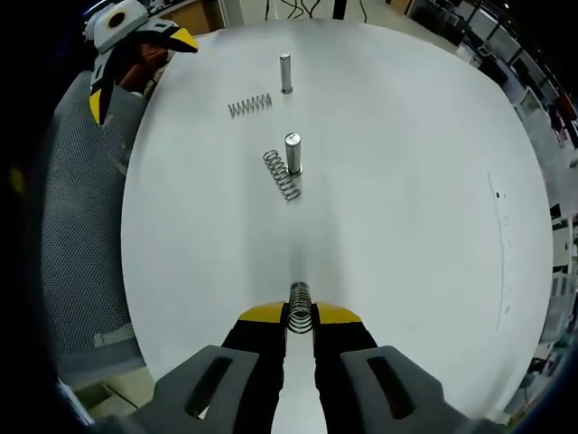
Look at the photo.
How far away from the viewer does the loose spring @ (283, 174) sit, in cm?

18.5 cm

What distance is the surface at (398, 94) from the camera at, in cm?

20.9 cm

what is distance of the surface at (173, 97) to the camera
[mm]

211 mm

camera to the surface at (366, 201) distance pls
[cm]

18.0 cm

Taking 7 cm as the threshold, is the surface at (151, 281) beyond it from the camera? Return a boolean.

true

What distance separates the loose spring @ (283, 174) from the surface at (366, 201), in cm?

8.6 cm

